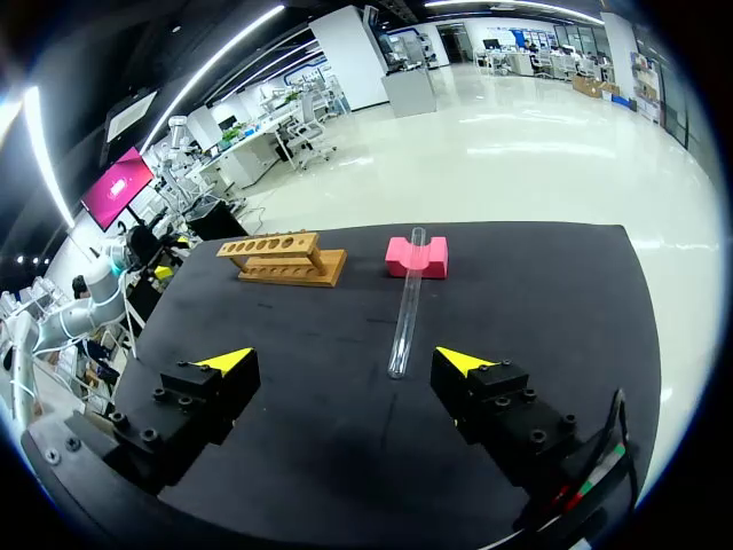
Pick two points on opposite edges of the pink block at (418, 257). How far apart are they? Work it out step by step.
Physical size ~ 8.0 cm
Endpoints: (386, 257), (447, 257)
Size in pixels = 447 - 386 = 61 px
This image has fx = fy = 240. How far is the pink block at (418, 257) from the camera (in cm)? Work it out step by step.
Depth = focal length * physical size / size in pixels = 240 * 8.0 / 61 = 31.5 cm
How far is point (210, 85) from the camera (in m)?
3.65
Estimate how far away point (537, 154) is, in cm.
159.6
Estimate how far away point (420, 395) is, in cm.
22.4
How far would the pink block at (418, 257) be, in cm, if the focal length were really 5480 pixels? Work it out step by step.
Depth = focal length * physical size / size in pixels = 5480 * 8.0 / 61 = 718.7 cm
